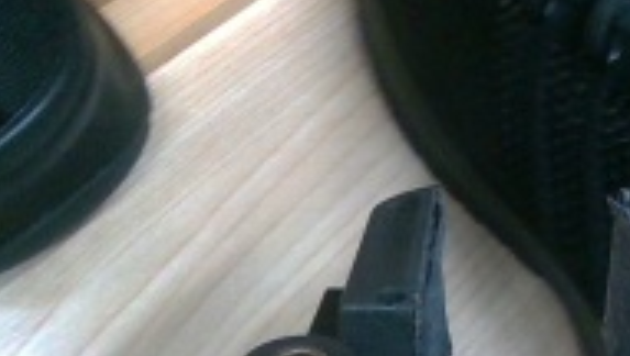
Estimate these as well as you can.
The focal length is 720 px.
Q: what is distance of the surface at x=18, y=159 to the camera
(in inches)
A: Approx. 6.7 inches
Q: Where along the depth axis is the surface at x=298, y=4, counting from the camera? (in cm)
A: Approx. 24.0 centimeters
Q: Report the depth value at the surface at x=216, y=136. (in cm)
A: Approx. 22.5 centimeters
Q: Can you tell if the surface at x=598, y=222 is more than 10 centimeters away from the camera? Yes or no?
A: Yes
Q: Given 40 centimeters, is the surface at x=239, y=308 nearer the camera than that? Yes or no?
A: Yes
